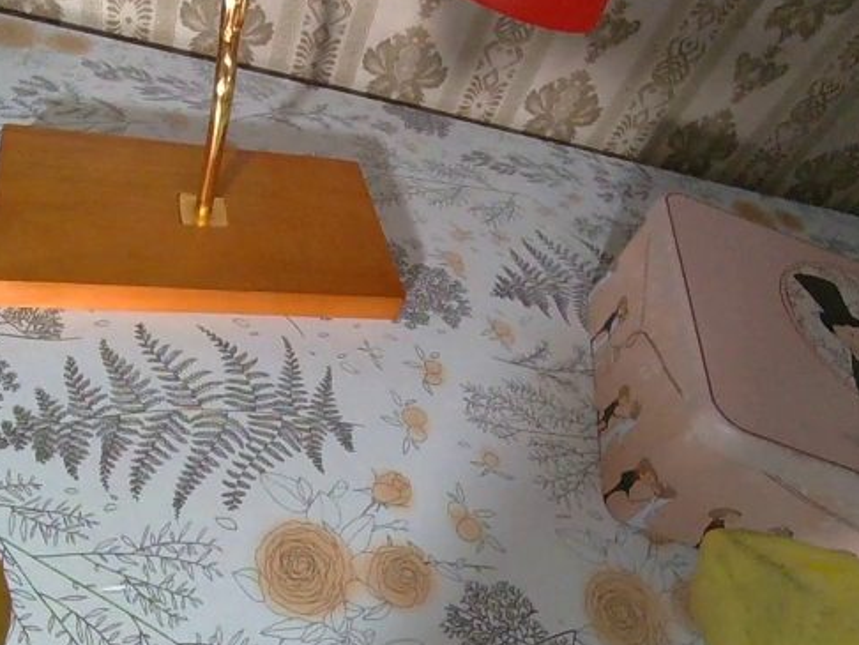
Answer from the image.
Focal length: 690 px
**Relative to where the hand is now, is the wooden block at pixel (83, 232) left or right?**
From what I can see, left.

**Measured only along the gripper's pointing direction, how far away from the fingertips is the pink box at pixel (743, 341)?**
That'd be 21.3 cm.

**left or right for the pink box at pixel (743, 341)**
Easy: right.

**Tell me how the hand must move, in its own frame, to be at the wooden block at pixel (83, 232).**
Move 12.8 cm left, 3.8 cm down and 25.8 cm forward.

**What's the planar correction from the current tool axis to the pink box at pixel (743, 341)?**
In gripper coordinates, pointing the fingers straight at the pink box at pixel (743, 341) calls for a shift of 18.7 cm right and 7.6 cm down.

